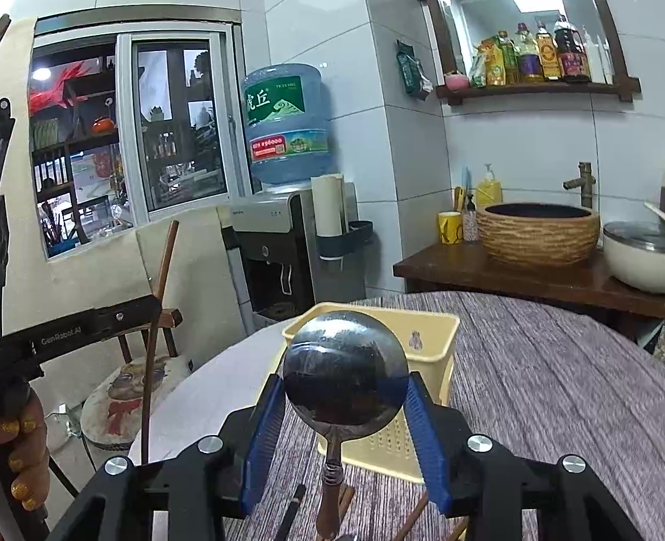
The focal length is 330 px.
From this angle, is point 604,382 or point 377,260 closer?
point 604,382

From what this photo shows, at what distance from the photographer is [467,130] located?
3.628 feet

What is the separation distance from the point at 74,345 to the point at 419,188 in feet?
3.504

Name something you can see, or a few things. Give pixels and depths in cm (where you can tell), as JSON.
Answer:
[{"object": "black chopstick", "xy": [286, 519], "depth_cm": 23.9}, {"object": "woven basin", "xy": [539, 232], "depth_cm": 67.3}, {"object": "round table", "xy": [557, 380], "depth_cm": 35.1}, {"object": "large steel ladle-like spoon", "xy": [345, 369], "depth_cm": 10.8}, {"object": "white pan", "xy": [649, 261]}, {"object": "water dispenser", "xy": [289, 251]}]

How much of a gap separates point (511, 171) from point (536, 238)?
1.580 ft

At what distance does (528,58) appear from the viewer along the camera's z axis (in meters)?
0.775

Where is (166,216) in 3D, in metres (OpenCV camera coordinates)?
(-0.540, -0.183, 0.974)

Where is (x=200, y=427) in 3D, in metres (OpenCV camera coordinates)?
(-0.179, 0.205, 0.380)

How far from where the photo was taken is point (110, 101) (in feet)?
2.921

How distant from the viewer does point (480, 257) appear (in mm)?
913

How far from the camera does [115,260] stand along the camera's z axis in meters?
0.834

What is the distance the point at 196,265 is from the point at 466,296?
83.3 cm

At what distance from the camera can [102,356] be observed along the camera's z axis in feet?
2.560

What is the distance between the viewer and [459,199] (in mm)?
1147

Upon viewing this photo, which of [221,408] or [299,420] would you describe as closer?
[299,420]

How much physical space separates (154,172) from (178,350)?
60.4cm

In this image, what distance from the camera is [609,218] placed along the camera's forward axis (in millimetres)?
818

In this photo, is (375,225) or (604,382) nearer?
(604,382)
